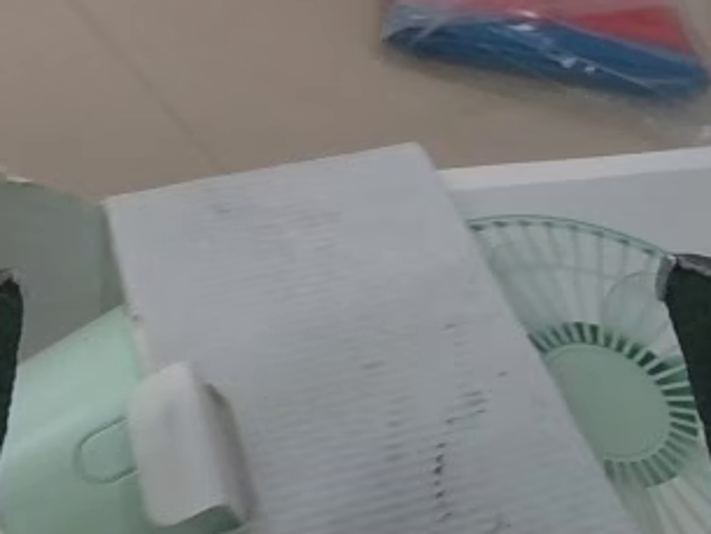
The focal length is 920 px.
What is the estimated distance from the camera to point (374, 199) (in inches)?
9.13

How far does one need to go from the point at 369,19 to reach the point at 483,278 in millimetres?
264

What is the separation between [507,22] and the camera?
42.0 cm

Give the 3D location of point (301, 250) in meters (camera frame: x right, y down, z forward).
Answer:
(-0.013, -0.004, 0.214)

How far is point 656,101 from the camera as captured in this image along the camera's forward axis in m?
0.447

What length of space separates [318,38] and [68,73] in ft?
0.396

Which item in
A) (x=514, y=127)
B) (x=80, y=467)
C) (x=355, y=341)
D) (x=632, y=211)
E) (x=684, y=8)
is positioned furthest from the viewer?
(x=684, y=8)

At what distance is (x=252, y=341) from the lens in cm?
19.4

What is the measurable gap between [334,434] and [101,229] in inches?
2.99

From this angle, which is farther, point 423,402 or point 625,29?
point 625,29

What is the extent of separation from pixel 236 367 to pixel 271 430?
1.6cm

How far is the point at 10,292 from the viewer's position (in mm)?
95

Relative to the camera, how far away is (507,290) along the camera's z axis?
0.221 meters

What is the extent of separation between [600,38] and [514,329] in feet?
0.841

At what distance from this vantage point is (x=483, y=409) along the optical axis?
196 mm

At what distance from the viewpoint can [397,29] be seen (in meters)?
0.411

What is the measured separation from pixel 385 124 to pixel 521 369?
20.9 centimetres

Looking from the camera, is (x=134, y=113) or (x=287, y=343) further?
(x=134, y=113)

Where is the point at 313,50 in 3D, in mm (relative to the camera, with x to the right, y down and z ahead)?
(-20, -102, 424)

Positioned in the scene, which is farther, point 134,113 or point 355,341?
point 134,113

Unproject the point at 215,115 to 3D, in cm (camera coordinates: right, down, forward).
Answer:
(-5.9, -6.3, 37.6)

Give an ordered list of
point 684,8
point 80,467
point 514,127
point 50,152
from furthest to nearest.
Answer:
point 684,8, point 514,127, point 50,152, point 80,467

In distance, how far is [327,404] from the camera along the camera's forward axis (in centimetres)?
18.8
